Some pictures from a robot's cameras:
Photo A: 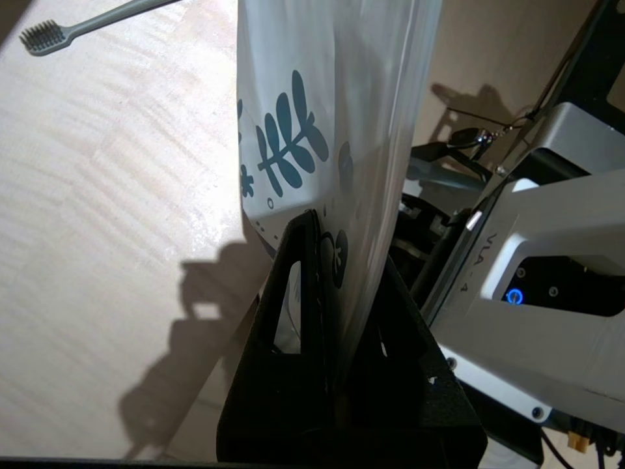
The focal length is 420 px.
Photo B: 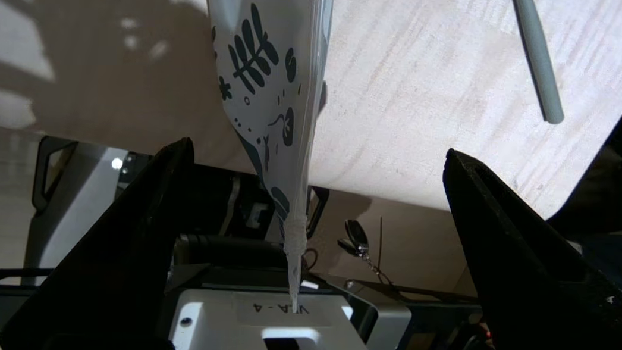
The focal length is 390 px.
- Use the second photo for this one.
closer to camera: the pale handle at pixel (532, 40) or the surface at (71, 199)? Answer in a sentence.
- The pale handle at pixel (532, 40) is closer.
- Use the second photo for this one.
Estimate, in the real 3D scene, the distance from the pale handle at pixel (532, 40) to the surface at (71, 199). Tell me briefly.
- About 72.2 cm, straight-line.
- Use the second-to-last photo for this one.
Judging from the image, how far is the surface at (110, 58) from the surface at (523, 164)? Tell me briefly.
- 36.8 cm
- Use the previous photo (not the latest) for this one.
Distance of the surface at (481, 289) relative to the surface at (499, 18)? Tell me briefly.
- 106.0 cm or so.
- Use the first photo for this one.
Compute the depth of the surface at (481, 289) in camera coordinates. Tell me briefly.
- About 36.3 cm from the camera.
